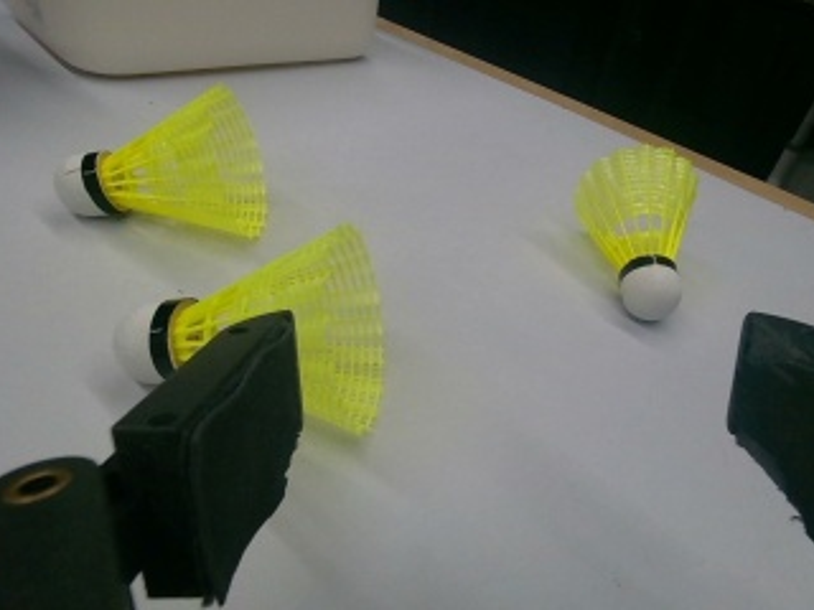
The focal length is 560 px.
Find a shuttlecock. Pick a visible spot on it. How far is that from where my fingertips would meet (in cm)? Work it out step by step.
Where the fingertips would meet: pixel (510, 337), depth: about 11.2 cm
Shuttlecock: pixel (637, 184), depth: about 26.6 cm
Ahead = object depth - fingertip depth = 26.6 - 11.2 = 15.4 cm
Right of the fingertips: about 7.3 cm
Down from the fingertips: about -6.5 cm
Distance = sqrt(ahead^2 + right^2 + down^2) = sqrt(15.4^2 + 7.3^2 + (-6.5)^2) = 18.2 cm
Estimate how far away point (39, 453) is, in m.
0.153
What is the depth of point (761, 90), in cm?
149.6
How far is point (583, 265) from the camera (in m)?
0.287
